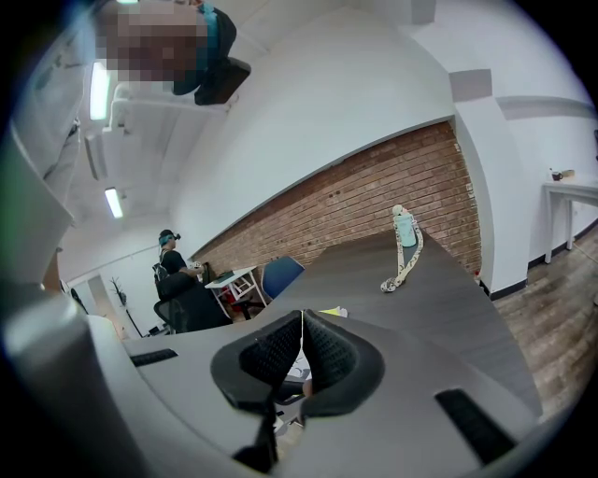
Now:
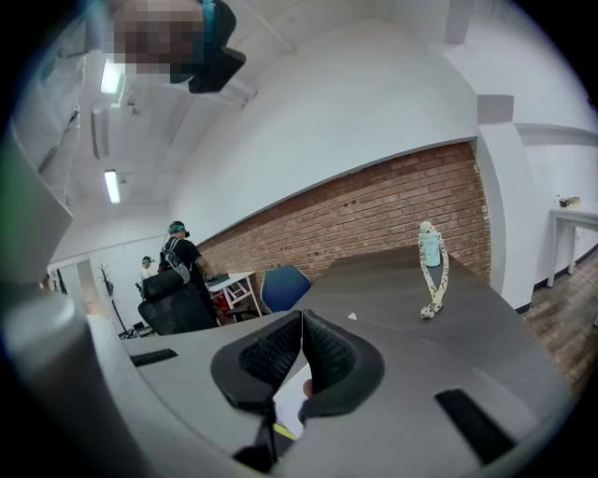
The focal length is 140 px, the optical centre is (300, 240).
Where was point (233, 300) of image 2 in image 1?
[239, 294]
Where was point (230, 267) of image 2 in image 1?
[234, 264]
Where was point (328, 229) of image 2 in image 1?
[317, 220]
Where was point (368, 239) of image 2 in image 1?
[355, 226]
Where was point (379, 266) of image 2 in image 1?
[362, 250]
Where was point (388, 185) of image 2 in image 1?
[368, 173]
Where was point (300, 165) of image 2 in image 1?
[285, 163]
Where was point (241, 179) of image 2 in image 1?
[234, 182]
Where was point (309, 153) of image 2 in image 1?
[292, 151]
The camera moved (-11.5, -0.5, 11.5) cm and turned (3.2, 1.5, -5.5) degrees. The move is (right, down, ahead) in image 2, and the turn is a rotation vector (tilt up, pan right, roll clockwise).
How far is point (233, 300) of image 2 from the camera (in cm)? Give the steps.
In image 1: (239, 294)
Lens distortion: too large to triangulate
Depth ≈ 180.3 cm
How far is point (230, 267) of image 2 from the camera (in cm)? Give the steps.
In image 1: (234, 264)
Lens distortion: small
With the camera's turn undone = (234, 264) rotated by (-3.2, -1.5, 5.5) degrees = (226, 266)
Disparity in x = 226 - 230 = -4 px, too small to triangulate
Depth ≈ 236.7 cm
